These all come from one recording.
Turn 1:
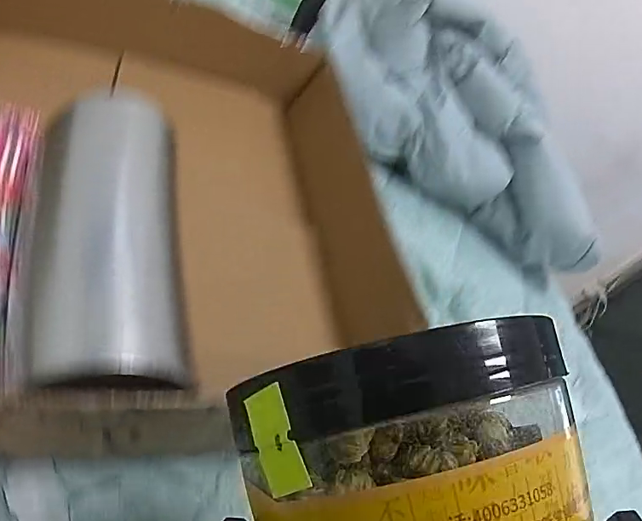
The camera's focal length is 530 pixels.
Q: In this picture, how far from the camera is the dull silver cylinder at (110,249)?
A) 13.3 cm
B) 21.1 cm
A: B
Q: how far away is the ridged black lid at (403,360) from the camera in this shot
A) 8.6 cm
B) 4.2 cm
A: A
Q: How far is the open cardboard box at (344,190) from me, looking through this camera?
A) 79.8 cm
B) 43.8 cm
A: B
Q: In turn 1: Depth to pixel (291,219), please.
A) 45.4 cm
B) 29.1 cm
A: A
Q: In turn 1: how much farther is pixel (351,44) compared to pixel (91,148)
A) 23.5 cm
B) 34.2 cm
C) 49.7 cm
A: B
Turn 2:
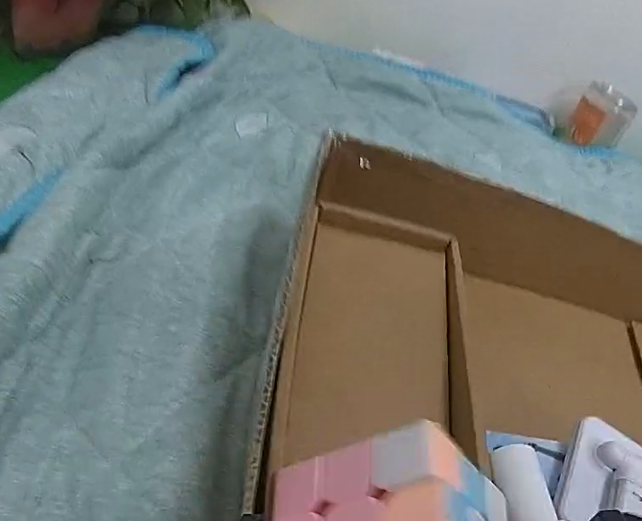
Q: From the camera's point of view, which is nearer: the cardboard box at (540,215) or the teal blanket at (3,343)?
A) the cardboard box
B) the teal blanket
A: B
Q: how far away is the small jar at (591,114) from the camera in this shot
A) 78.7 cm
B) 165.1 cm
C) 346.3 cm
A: A
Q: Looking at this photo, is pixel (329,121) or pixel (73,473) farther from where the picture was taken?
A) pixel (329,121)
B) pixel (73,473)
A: A
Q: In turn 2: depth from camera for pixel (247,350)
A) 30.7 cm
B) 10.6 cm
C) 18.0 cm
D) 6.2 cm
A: A
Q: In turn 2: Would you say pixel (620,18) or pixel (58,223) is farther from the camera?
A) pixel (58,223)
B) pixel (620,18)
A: B
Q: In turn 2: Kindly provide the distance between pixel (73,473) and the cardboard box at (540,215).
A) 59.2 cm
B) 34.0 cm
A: B
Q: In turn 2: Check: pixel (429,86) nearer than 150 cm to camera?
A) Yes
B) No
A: A
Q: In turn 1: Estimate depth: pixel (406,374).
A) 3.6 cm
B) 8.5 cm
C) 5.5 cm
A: B
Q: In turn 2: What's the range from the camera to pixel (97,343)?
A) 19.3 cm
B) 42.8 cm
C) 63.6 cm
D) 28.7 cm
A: D
